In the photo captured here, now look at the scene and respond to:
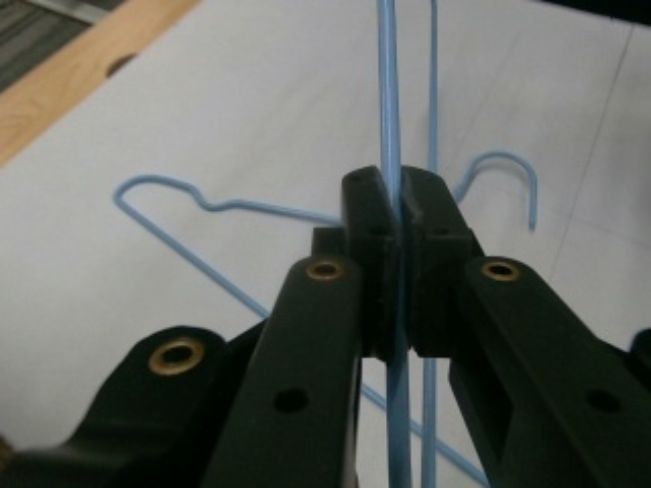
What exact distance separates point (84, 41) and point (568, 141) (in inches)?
18.44

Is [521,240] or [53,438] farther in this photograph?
[521,240]

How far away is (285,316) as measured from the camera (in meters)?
0.069

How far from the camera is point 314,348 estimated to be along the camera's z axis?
6.2cm

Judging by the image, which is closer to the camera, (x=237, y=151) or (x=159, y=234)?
(x=159, y=234)

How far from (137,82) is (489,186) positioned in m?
0.308

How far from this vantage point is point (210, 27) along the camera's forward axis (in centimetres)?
42.9

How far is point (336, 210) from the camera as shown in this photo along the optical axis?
1.020 ft

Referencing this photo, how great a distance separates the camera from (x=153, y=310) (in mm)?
281

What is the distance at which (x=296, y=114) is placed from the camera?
362 millimetres

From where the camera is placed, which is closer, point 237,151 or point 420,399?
point 420,399

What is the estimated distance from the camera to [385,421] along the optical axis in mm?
235

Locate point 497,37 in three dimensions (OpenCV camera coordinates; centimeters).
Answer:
(15.9, -19.2, 39.7)

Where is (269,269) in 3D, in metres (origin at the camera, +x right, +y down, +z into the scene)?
(-0.036, 0.016, 0.290)

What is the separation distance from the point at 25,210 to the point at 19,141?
0.339ft

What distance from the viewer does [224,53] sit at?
407 mm

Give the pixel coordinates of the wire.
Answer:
(389, 102)

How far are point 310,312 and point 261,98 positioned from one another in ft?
1.102
